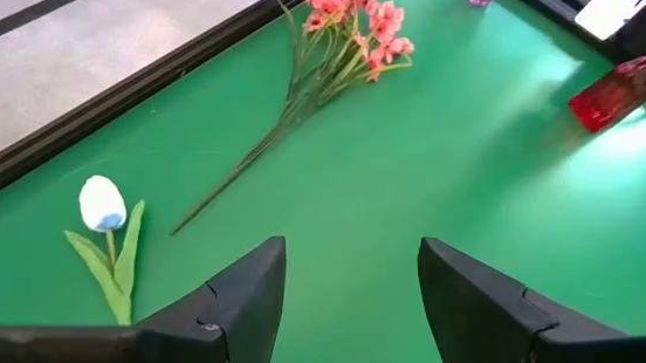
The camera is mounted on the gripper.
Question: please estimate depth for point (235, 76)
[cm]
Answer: 42.2cm

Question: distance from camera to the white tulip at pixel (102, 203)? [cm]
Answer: 32.2cm

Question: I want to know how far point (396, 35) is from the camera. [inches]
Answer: 19.5in

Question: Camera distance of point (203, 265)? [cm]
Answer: 32.6cm

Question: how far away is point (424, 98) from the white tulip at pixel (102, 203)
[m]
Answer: 0.357m

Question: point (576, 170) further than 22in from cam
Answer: no

